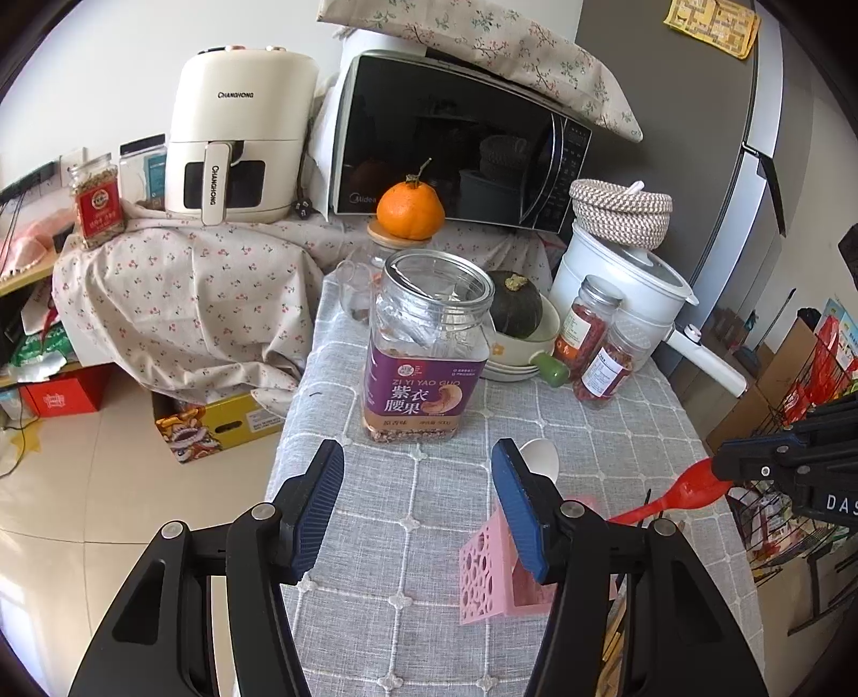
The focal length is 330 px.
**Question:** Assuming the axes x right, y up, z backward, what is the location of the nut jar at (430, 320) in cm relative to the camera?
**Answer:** 0.8, 2.9, -23.3

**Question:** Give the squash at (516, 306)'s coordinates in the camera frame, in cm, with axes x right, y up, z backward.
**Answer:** 11.5, 6.5, -37.3

